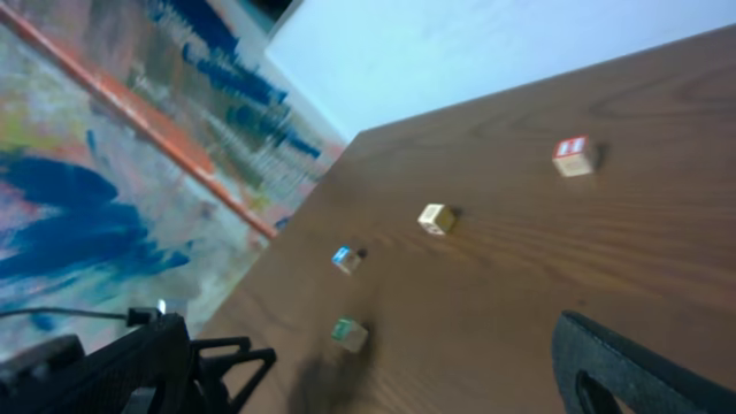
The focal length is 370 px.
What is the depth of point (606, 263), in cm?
31.3
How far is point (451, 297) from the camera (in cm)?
41.0
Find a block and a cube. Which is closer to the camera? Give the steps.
Block: pixel (438, 216), depth ≈ 49.0 cm
Cube: pixel (573, 159), depth ≈ 39.2 cm
Depths: 39.2 < 49.0
Answer: cube
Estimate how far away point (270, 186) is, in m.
1.221
